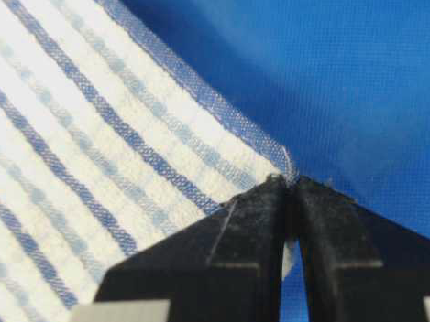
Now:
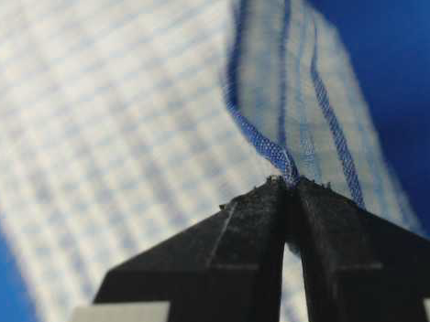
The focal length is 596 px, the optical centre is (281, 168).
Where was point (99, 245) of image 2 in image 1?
out of view
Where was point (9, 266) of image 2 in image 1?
out of view
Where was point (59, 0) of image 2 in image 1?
out of view
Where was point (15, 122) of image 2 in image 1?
out of view
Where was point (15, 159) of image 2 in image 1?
out of view
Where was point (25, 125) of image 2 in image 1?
out of view
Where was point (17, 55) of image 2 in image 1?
out of view
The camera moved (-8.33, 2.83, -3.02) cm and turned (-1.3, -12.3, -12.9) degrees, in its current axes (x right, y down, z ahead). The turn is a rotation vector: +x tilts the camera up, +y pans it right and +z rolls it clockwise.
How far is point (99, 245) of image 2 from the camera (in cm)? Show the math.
Match in image 1: out of view, so can't triangulate
Depth ≈ 27.5 cm
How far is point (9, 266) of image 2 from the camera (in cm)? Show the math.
Match in image 1: out of view, so can't triangulate
Depth ≈ 28.5 cm
